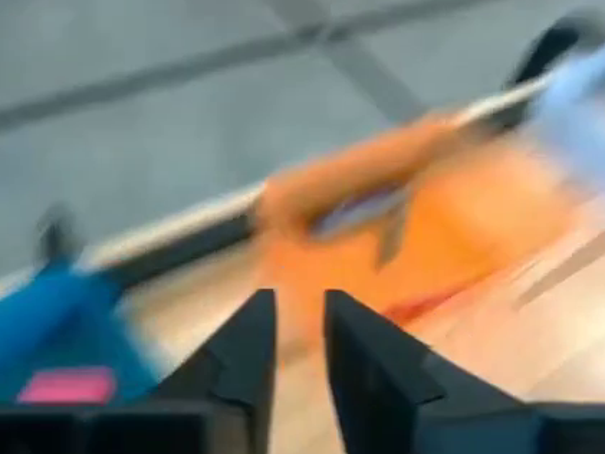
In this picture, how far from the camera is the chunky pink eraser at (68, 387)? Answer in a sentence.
In this image, the depth of the chunky pink eraser at (68, 387) is roughly 24.9 cm.

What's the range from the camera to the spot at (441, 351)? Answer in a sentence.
From where the picture was taken, the spot at (441, 351) is about 30.9 cm away.

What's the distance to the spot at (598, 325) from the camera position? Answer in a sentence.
The picture puts the spot at (598, 325) at a depth of 33.8 cm.

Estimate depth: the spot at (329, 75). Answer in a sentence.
Relative to the camera, the spot at (329, 75) sits at a depth of 191.7 cm.

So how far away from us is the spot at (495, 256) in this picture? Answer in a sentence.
The camera is separated from the spot at (495, 256) by 35.7 cm.

